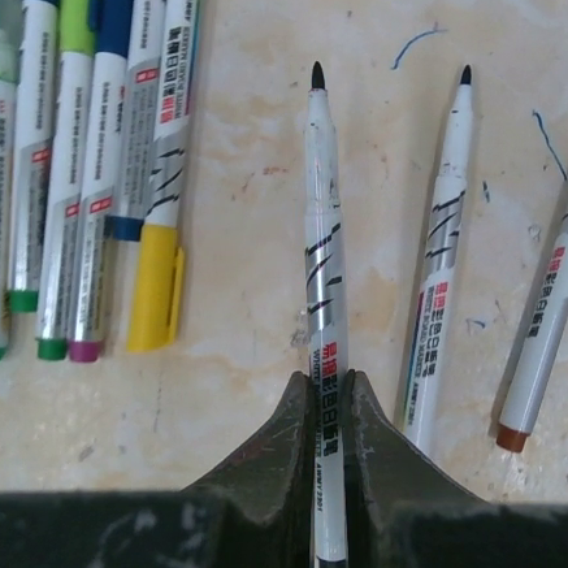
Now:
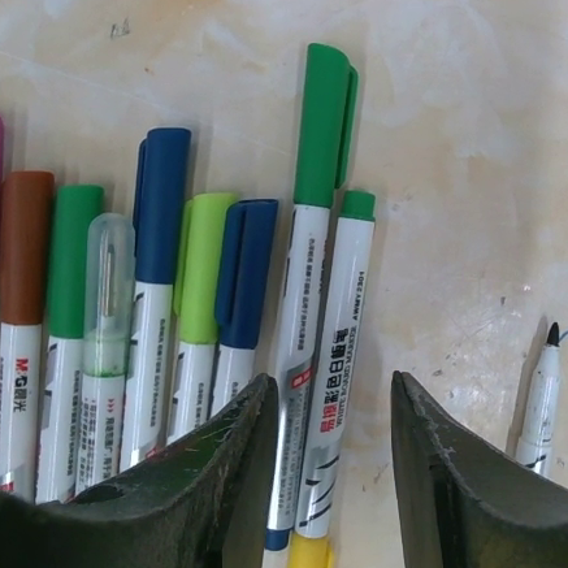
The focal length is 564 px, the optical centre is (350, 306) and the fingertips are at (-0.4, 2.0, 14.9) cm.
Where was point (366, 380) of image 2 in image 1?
[228, 92]
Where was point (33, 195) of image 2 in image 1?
out of view
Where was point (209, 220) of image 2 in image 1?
out of view
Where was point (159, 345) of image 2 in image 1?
[42, 55]
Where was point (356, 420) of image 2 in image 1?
[220, 130]
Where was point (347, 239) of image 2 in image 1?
out of view
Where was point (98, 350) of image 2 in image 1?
out of view
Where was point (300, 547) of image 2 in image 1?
[148, 238]
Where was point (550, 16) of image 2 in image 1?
out of view
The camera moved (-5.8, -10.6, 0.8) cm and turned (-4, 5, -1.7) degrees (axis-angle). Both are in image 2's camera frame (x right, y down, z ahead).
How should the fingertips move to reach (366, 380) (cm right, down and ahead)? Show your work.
Match in image 1: (228, 92)
Lens distortion: small
With the camera's turn undone = (228, 92) rotated by (4, -5, 1.7) degrees = (178, 35)
Parallax in y = 35 - 380 = -345 px
Pixels from centre = 35 - 306 = -271 px
Depth = (focal length × move down - pixels from centre × move ahead) / parallax = (564 × (-10.6) - (-271) × 0.8) / (-345) = (-5978.4 - (-216.8)) / (-345) = -5761.6 / (-345) = 16.7 cm
Right of the camera = (x - centre x) × depth / focal length = (366 - 350) × 16.7 / 564 = 0.5 cm
Down from the camera = (y - centre y) × depth / focal length = (380 - 306) × 16.7 / 564 = 2.2 cm
From the fingertips = (right, down, depth) - fingertips = (0.5, 2.2, 16.7) - (-0.4, 2.0, 14.9) = (0.9, 0.2, 1.8) cm
If I closed now, would that point be between the fingertips? maybe
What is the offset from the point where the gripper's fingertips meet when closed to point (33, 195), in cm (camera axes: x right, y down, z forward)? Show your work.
Match in image 1: out of view, so can't triangulate
Estimated depth ≈ 14.8 cm
Right of the camera = (x - centre x) × depth / focal length = (33 - 350) × 14.8 / 564 = -8.3 cm
Down from the camera = (y - centre y) × depth / focal length = (195 - 306) × 14.8 / 564 = -2.9 cm
From the fingertips = (right, down, depth) - fingertips = (-8.3, -2.9, 14.8) - (-0.4, 2.0, 14.9) = (-7.9, -4.9, -0.1) cm
If I closed now, would that point be between the fingertips? no
